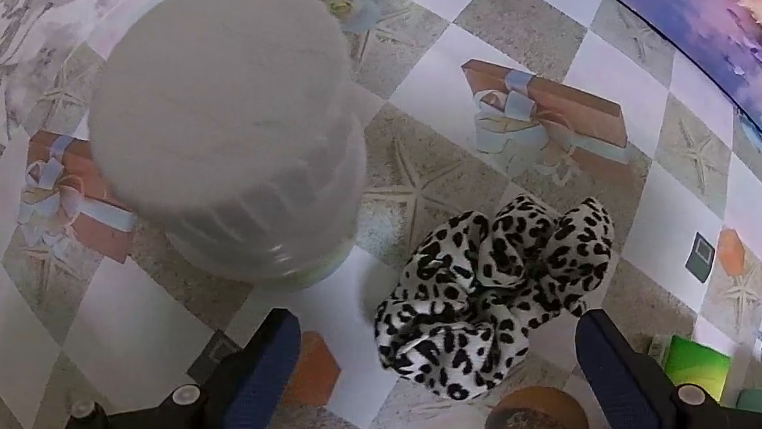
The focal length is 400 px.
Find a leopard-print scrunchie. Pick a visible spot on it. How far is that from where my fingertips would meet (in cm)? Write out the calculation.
Where the fingertips would meet: at (434, 310), depth ≈ 13.1 cm
Leopard-print scrunchie: at (481, 281), depth ≈ 13.4 cm
Forward = object depth − fingertip depth = 13.4 − 13.1 = 0.3 cm
Right of the fingertips ≈ 1.6 cm
Down from the fingertips ≈ -0.9 cm
Distance = √(forward² + right² + down²) = √(0.3² + 1.6² + (-0.9)²) = 1.9 cm
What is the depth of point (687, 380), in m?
0.14
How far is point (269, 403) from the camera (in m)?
0.09
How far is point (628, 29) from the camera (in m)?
0.23
